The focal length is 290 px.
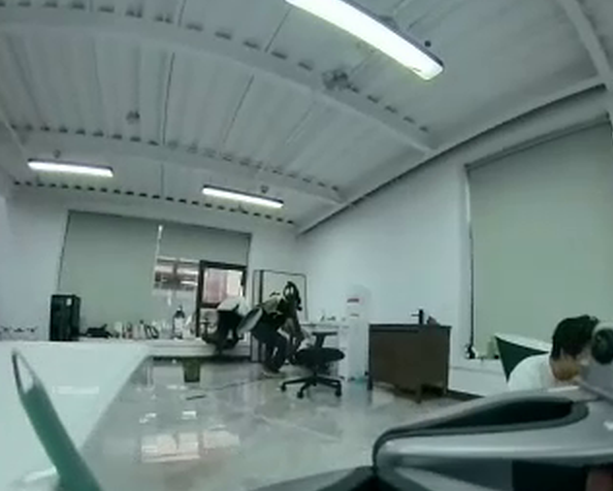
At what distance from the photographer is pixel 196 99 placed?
2.94m

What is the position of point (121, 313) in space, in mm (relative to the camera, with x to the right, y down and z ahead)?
(-3142, 960, 4633)

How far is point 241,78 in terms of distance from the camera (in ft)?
8.74

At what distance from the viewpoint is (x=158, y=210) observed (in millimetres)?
5067

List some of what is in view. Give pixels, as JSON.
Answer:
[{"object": "handle", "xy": [61, 445]}]

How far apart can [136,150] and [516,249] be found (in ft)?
14.05

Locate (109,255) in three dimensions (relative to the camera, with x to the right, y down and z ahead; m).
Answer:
(-3.304, 0.005, 4.751)

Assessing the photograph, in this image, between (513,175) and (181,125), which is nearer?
(513,175)

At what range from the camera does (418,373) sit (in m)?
2.22

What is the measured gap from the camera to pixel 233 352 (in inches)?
195.91

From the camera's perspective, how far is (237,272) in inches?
222.15

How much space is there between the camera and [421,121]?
2860 mm

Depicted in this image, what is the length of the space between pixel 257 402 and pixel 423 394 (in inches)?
62.41

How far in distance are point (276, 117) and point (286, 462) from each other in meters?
3.09

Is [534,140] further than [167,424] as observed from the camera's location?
Yes

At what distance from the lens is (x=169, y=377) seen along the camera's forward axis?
3216 millimetres

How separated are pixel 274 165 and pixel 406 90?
2048 millimetres

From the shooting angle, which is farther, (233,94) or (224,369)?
(224,369)
